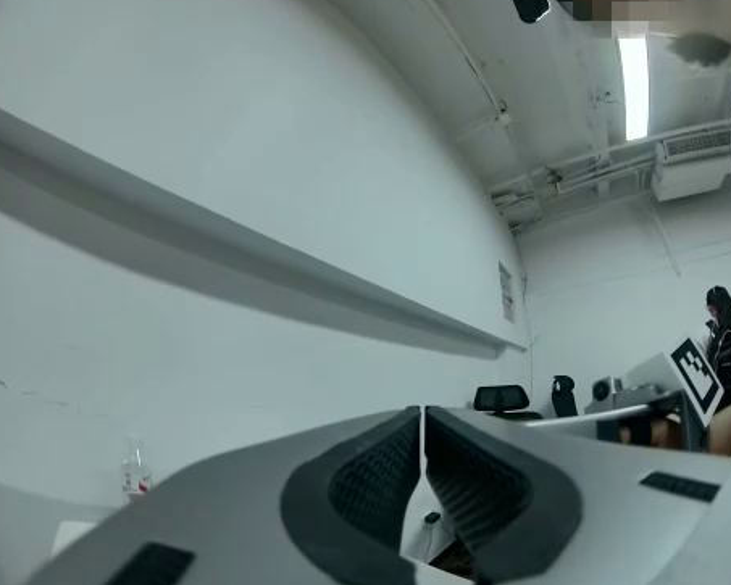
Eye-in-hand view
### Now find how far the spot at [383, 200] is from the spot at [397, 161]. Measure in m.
0.319 meters.

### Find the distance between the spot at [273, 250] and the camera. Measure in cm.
69.1 centimeters.

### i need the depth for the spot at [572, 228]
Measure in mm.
2166 millimeters.

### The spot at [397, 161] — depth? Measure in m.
1.136 meters.

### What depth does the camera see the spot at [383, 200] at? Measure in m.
0.994 meters.

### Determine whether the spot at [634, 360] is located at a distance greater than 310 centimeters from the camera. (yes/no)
No.

